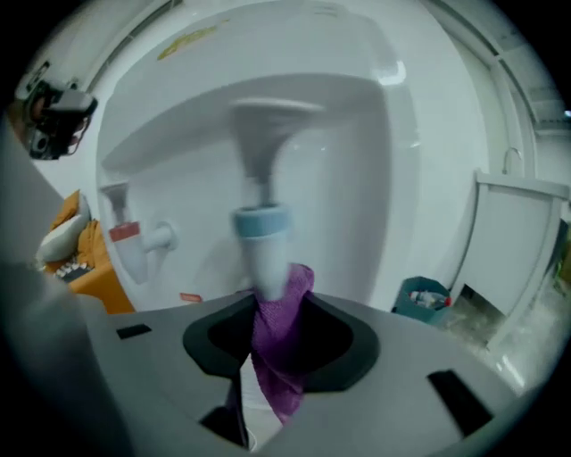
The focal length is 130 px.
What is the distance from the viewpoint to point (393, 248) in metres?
0.124

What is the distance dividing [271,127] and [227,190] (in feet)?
0.202

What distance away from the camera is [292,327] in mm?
88

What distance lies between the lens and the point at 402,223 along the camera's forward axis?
118 millimetres

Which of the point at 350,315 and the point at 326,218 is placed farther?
the point at 326,218

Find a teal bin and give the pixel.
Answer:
[428,299]

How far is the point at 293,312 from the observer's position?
0.090 metres

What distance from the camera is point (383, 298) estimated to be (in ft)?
0.461

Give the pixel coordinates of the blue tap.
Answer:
(264, 236)

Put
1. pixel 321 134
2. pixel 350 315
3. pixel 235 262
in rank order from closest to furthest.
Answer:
1. pixel 350 315
2. pixel 321 134
3. pixel 235 262

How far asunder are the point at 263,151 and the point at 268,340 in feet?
0.477

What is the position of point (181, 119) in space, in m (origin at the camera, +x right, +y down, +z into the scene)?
(-0.091, -0.095, 0.081)

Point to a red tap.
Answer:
(124, 233)

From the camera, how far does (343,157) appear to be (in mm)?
99

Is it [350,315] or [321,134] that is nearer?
[350,315]

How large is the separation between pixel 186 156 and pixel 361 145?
153 millimetres

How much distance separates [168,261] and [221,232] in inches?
3.33

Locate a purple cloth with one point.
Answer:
(281, 357)

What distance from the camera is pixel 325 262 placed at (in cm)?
12.0

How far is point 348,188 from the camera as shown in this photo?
0.106m

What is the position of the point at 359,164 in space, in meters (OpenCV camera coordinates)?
(0.063, -0.054, 0.101)
